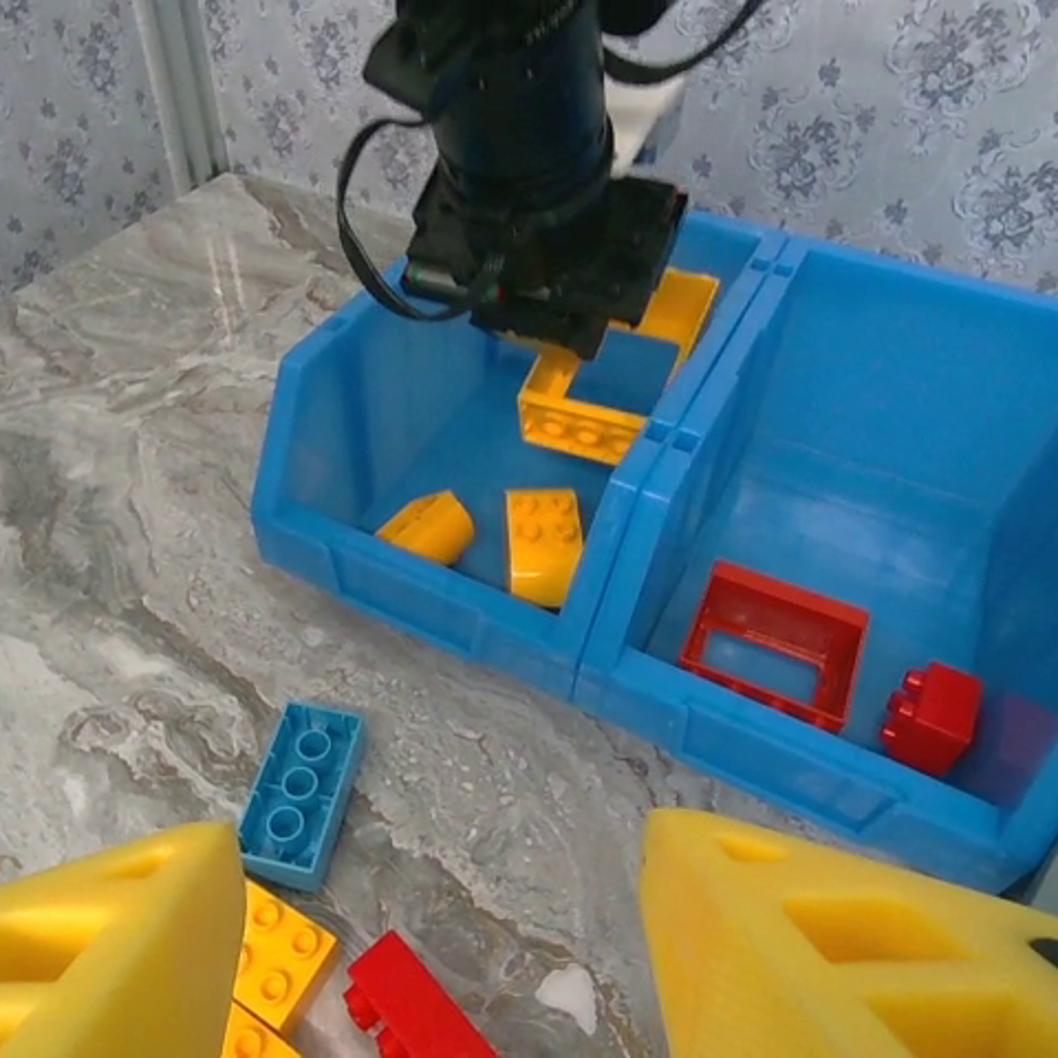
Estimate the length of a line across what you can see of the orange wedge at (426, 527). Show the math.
Physical size ≈ 3.5 cm
Endpoints: (407, 505), (457, 561)
Size in the image = √((457 − 407)² + (561 − 505)²) = 75 px
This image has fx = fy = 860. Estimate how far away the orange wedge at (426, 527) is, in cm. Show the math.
Depth = focal length × physical size ÷ size in the image = 860 × 3.5 ÷ 75 = 40.1 cm
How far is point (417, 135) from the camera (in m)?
0.628
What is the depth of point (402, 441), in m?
0.434
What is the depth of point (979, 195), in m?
0.462
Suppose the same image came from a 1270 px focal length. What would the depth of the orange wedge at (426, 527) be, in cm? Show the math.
Depth = focal length × physical size ÷ size in the image = 1270 × 3.5 ÷ 75 = 59.3 cm
